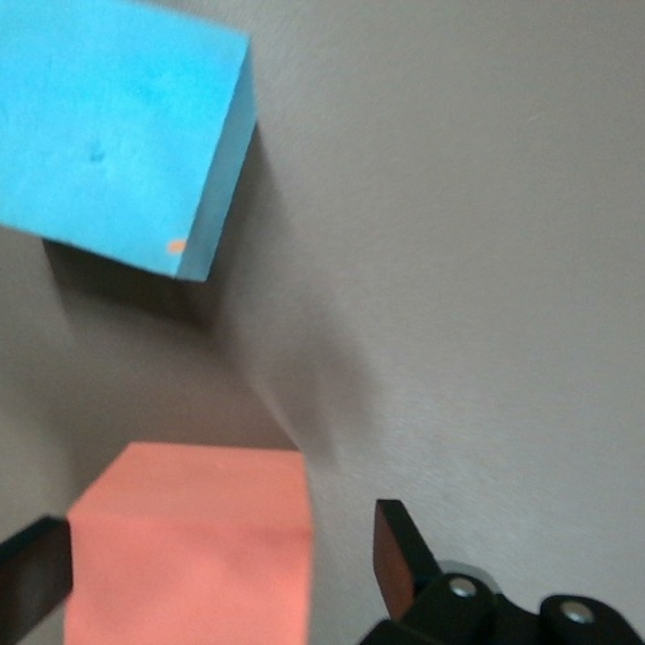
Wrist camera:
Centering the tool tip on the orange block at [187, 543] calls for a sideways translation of 0.6 centimeters left.
